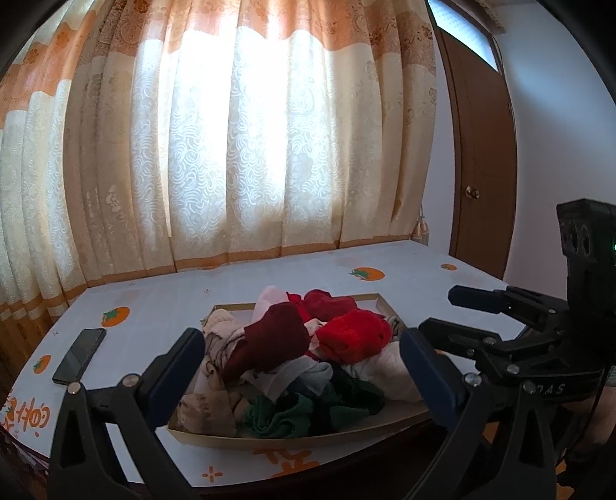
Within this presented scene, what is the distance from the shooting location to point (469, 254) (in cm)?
105.2

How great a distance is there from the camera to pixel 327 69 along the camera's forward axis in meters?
0.53

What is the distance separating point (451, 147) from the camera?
81.0cm

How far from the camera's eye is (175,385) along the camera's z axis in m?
0.08

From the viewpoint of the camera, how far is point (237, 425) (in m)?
0.20

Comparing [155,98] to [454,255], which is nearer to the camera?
[155,98]

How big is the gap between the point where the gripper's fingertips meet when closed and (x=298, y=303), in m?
0.24

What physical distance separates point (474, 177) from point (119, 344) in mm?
1476

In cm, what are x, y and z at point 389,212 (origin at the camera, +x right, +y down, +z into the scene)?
(30.3, -17.3, 75.6)

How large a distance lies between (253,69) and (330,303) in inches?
23.76

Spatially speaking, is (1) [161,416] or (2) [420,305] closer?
(1) [161,416]

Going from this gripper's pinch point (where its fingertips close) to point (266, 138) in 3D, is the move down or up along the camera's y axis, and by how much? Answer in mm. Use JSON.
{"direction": "up", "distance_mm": 360}

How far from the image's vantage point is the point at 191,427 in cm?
16.8

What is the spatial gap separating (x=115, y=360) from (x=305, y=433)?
12.96 inches

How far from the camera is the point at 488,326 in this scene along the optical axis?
316 mm

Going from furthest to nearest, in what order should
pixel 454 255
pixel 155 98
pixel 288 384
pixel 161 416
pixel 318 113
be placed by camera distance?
pixel 454 255 > pixel 318 113 > pixel 155 98 > pixel 288 384 > pixel 161 416

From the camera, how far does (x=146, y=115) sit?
1.346ft

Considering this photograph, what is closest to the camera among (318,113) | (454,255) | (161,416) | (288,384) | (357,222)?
(161,416)

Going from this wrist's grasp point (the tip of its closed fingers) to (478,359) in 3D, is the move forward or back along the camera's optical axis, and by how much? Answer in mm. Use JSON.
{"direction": "back", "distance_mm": 36}

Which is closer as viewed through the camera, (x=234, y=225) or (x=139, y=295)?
(x=139, y=295)

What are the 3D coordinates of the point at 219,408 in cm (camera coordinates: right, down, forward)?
(-8.4, 14.9, 19.7)

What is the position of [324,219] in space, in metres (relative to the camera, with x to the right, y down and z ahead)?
(0.070, -0.130, 0.700)

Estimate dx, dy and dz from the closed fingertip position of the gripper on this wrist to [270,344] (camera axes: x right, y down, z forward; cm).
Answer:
(-2.7, 3.5, 6.4)

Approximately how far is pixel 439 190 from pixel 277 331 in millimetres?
970

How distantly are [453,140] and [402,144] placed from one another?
405mm

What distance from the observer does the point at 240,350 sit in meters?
0.20

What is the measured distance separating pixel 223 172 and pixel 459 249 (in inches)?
44.33
